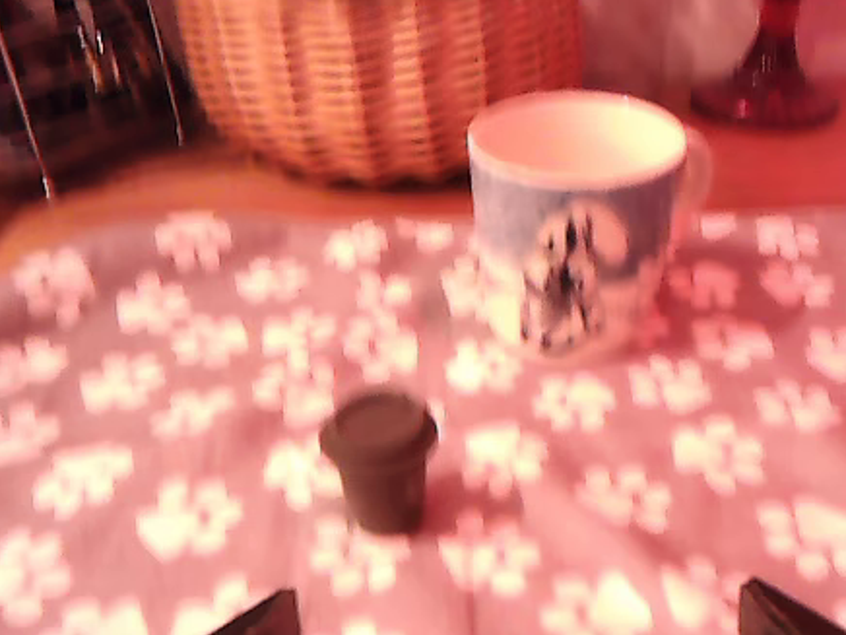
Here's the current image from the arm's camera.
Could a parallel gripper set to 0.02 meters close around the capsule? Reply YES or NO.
NO
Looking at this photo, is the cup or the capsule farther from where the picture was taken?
cup
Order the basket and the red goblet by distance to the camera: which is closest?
basket
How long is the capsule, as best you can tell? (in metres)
0.047
